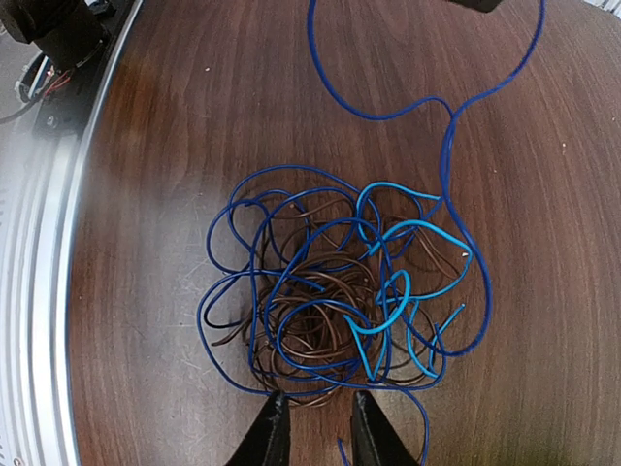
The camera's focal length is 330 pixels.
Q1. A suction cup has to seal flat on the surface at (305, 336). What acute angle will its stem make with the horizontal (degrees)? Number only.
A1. 89

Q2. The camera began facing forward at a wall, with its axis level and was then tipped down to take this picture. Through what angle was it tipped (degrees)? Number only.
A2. 76

